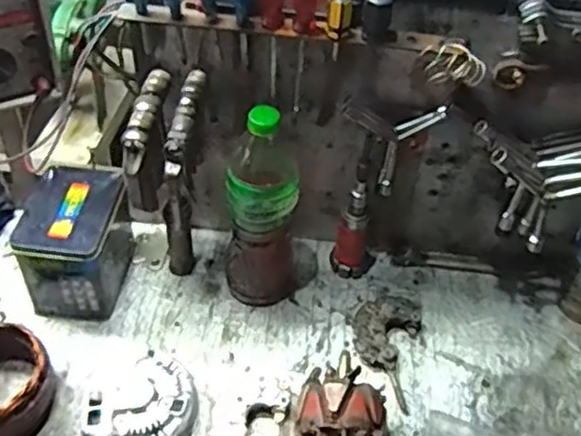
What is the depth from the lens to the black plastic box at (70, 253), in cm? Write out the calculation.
Opposite edges: (68, 166), (68, 319)
Actual size across the view: about 17.8 cm
Size in pixels = 319 - 166 = 153 px
Focal length: about 680 px
Depth = focal length * actual size / size in pixels = 680 * 17.8 / 153 = 79.1 cm
